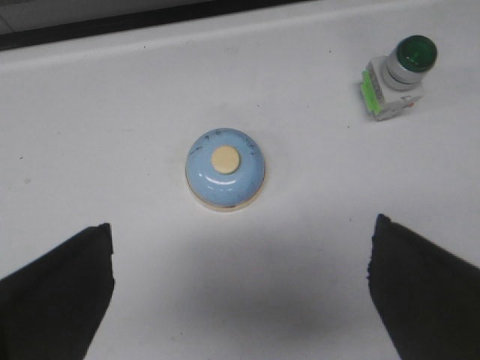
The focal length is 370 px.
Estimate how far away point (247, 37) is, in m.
0.329
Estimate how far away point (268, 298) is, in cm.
27.3
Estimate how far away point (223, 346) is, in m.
0.263
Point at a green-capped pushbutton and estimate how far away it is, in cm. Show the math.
Pixel: (415, 50)
Edges: (417, 35), (417, 72)
Apparent span = 72 − 35 = 37 px
Real span ≈ 2.4 cm
Depth = focal length × real span ÷ apparent span = 370 × 2.4 ÷ 37 = 24.0 cm
